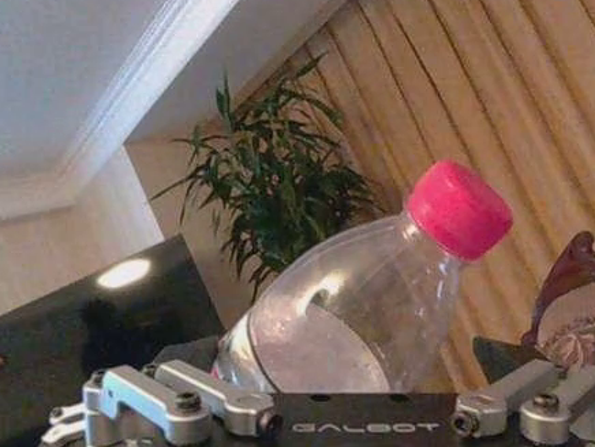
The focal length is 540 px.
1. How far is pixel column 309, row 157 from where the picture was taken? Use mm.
2339 mm
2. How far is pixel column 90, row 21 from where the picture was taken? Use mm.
2261 mm
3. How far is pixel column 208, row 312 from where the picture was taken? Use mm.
2585 mm
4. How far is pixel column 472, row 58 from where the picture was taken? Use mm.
2335 mm
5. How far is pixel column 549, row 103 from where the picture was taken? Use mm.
2146 mm
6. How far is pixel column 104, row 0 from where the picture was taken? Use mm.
2181 mm
